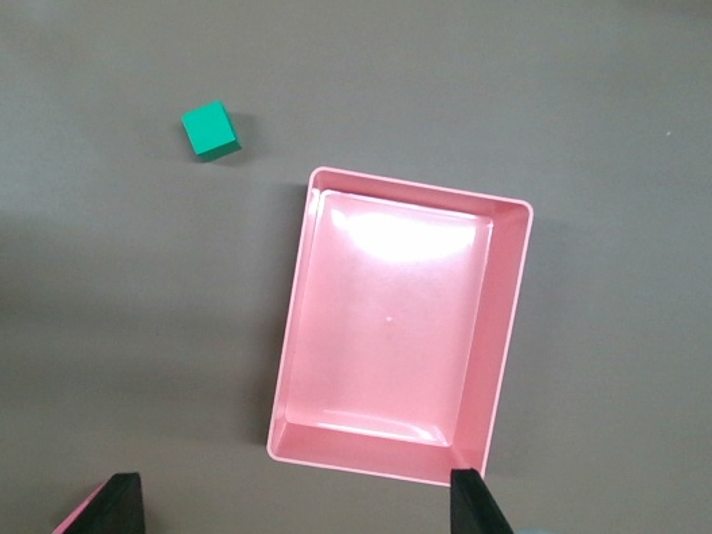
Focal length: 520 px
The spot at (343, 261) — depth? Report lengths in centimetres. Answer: 65.3 cm
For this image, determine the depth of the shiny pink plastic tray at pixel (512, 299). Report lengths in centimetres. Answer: 58.0 cm
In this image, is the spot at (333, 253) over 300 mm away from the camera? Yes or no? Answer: yes
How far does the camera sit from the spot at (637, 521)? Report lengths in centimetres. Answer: 68.6 cm
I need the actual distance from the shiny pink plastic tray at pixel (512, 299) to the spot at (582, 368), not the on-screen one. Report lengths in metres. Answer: 0.179 m
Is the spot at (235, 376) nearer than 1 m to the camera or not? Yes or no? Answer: yes
